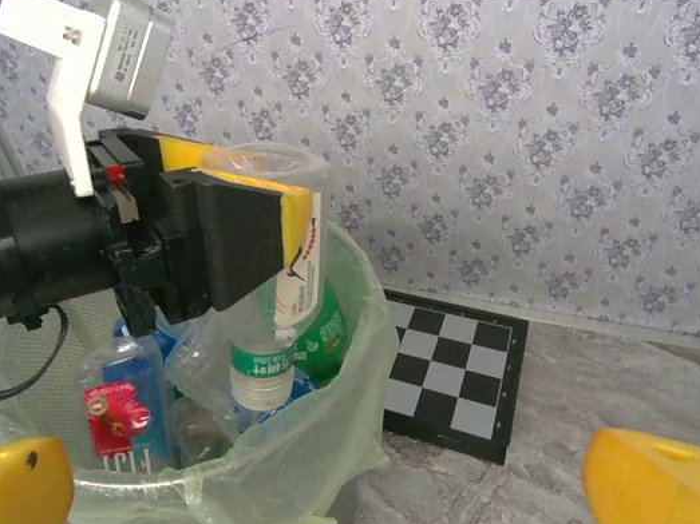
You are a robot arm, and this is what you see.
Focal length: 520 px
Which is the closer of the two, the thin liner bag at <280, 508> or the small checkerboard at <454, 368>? thin liner bag
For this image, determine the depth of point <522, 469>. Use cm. 54.9
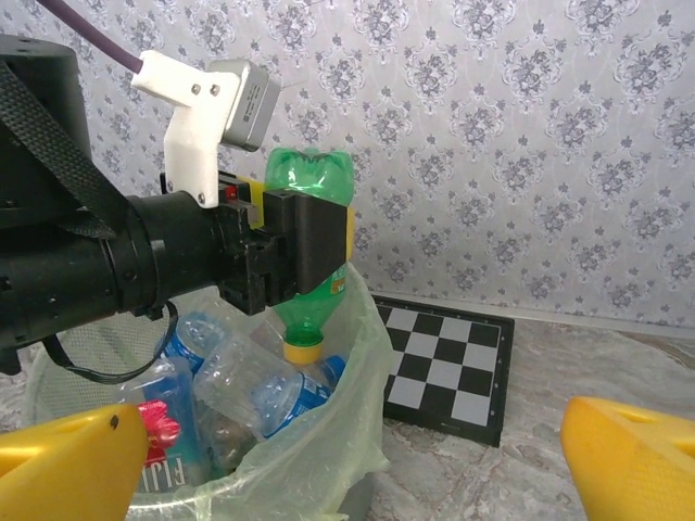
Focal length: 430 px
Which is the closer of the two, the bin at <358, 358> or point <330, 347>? bin at <358, 358>
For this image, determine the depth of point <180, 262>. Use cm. 21.1
